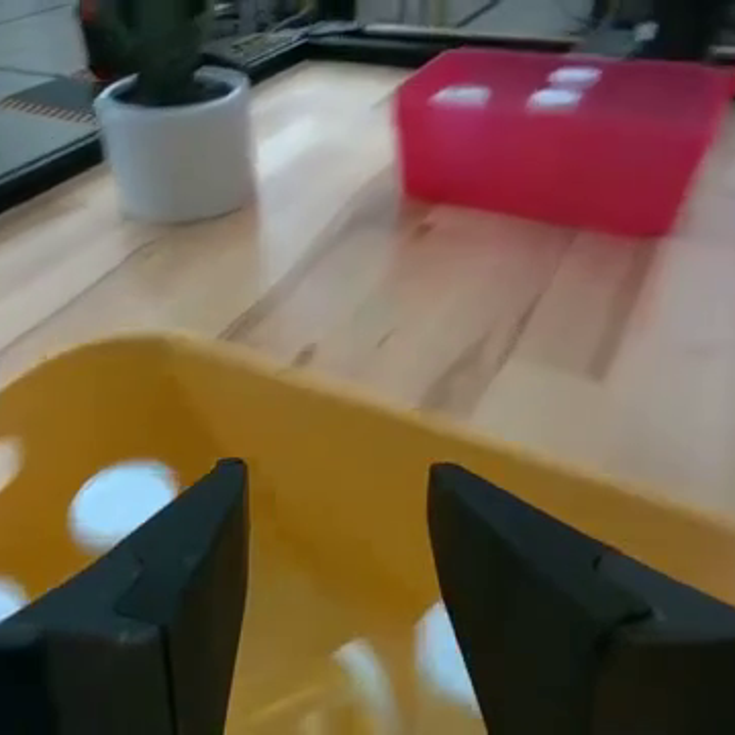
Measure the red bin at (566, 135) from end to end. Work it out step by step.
Real size ~ 17.1 cm
Opposite edges: (397, 142), (711, 142)
Size in the image = 711 - 397 = 314 px
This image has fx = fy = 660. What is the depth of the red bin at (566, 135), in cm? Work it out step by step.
Distance = focal length * real size / size in the image = 660 * 17.1 / 314 = 35.9 cm
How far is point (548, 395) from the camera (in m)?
0.283
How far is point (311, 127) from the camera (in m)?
0.552
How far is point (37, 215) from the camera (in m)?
0.441
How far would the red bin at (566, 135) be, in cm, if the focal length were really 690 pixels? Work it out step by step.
Distance = focal length * real size / size in the image = 690 * 17.1 / 314 = 37.6 cm
